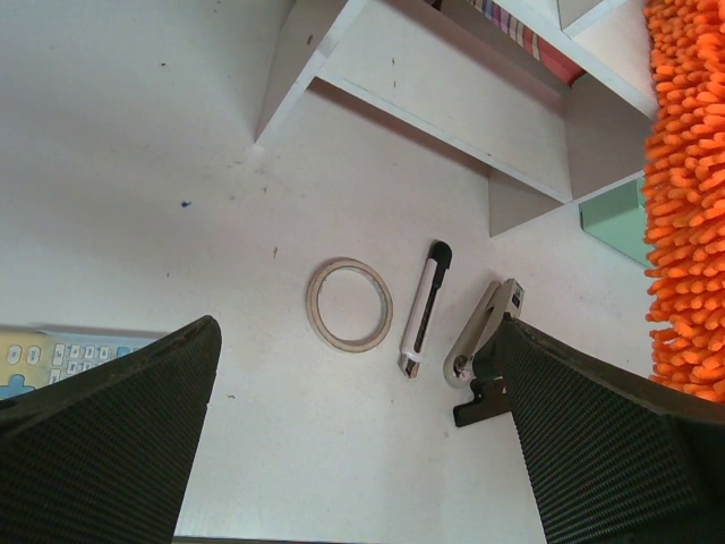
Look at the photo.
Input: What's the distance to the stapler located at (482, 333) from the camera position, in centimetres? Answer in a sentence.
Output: The camera sees the stapler located at (482, 333) at a depth of 49.1 centimetres.
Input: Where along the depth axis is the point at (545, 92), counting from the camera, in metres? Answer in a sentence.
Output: The estimated depth of the point at (545, 92) from the camera is 0.511 metres.
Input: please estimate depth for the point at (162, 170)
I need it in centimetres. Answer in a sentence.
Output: From the lens, the point at (162, 170) is about 38.2 centimetres away.
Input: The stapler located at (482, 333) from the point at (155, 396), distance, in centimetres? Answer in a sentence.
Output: The actual distance between the stapler located at (482, 333) and the point at (155, 396) is close to 42.8 centimetres.
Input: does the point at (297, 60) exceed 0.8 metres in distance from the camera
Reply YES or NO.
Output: NO.
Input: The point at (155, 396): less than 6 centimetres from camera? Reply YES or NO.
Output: NO.
